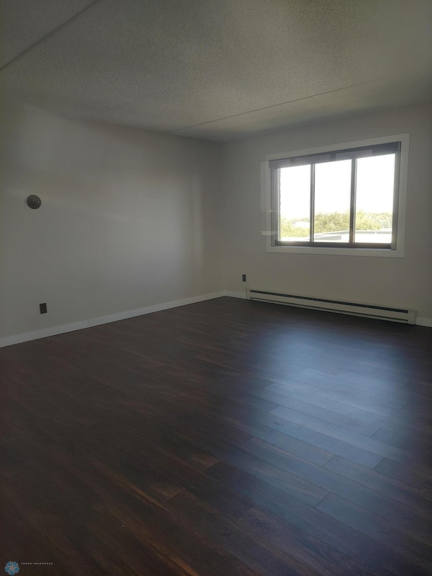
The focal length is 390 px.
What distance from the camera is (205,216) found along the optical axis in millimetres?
5922

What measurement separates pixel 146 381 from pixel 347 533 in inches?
72.2

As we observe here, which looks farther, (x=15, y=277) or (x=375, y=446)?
(x=15, y=277)

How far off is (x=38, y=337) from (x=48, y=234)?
1.11 m

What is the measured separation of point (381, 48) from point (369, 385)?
2373mm

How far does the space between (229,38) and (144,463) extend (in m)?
2.58

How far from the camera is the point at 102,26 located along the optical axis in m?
2.35

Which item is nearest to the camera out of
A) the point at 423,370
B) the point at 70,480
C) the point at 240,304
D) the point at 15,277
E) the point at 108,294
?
the point at 70,480

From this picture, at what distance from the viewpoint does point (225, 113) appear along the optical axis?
4281mm

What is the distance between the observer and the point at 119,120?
4.46m

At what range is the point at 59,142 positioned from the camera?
4.20m

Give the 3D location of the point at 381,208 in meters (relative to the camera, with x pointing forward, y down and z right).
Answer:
(4.56, -0.92, 1.91)

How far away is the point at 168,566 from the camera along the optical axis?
140 cm

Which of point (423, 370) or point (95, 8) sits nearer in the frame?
point (95, 8)

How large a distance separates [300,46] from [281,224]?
303 cm

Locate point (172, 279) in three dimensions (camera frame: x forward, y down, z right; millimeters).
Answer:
(5523, -114, -612)

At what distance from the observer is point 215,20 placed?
228 cm

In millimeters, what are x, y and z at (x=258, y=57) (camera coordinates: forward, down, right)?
(2799, -1644, 305)

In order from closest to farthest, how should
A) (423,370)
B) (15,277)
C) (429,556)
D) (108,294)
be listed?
(429,556), (423,370), (15,277), (108,294)

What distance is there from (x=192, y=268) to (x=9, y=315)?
8.49 feet

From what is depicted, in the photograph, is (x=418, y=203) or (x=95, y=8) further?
(x=418, y=203)

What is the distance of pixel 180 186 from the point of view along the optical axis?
5.50m

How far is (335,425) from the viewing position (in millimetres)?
2334
